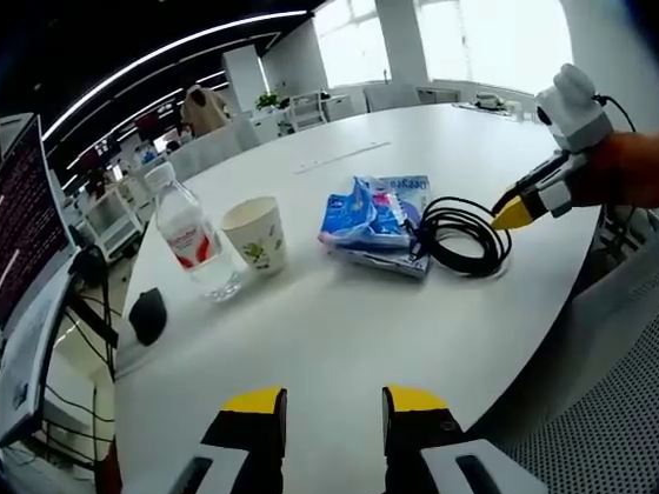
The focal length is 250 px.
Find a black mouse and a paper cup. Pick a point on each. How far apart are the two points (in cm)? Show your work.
Black mouse: pixel (147, 316), depth ~ 26.2 cm
Paper cup: pixel (252, 226), depth ~ 24.6 cm
Gap across the image ~ 19.5 cm
Depth gap = 26.2 - 24.6 = 1.6 cm
Straight-line distance = sqrt(gap across the image**2 + depth gap**2) = sqrt(19.5**2 + 1.6**2) = 19.6 cm
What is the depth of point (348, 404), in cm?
17.5
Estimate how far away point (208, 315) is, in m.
0.273
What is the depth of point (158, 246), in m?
0.466
